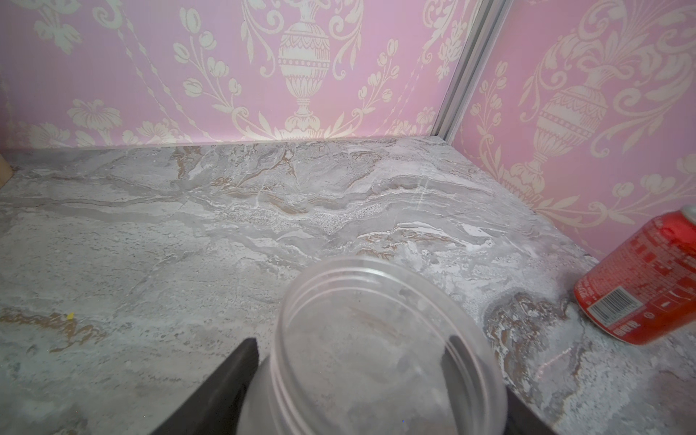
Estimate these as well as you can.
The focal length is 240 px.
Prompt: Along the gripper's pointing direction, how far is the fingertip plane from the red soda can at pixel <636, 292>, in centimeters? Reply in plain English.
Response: The approach-axis offset between the TCP and the red soda can at pixel <636, 292> is 9.6 cm.

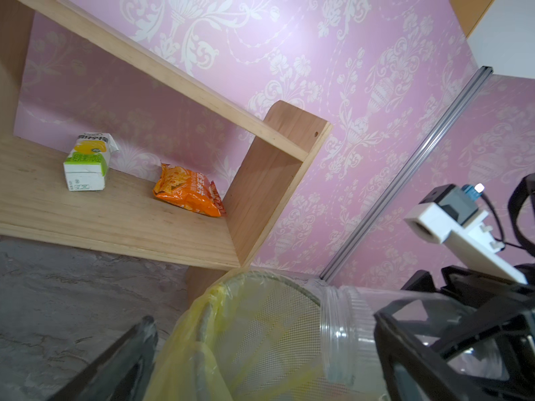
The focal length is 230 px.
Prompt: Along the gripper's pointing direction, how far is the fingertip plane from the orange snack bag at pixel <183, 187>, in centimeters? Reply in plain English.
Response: The approach-axis offset between the TCP and the orange snack bag at pixel <183, 187> is 32.9 cm.

